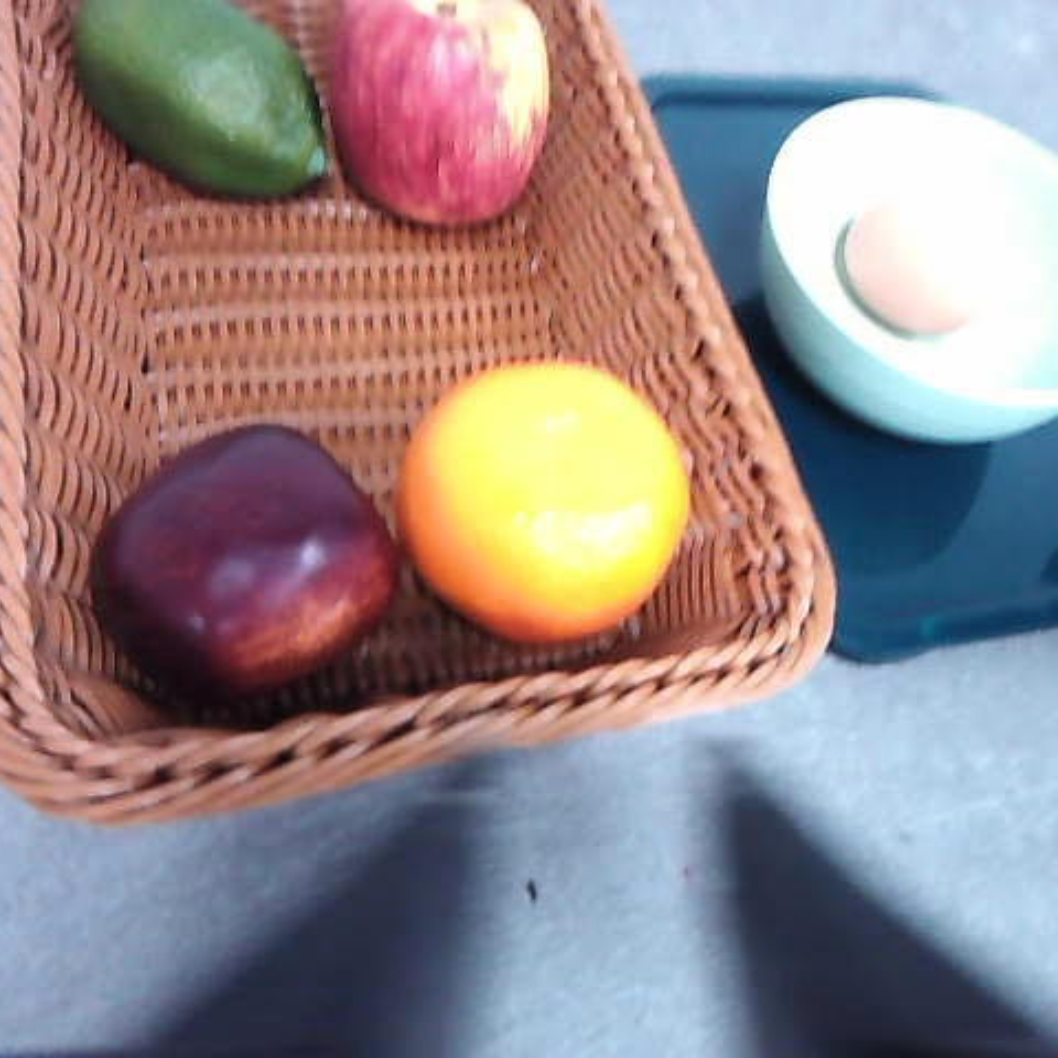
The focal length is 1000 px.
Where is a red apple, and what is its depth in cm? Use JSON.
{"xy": [437, 78], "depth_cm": 29.9}
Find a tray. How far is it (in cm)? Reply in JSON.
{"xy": [1050, 527], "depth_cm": 36.6}
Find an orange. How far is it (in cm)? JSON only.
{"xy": [545, 486], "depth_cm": 24.0}
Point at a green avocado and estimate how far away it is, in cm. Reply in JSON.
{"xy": [208, 93], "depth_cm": 30.1}
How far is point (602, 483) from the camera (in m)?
0.243
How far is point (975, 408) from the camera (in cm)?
31.6
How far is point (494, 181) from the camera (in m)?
0.324
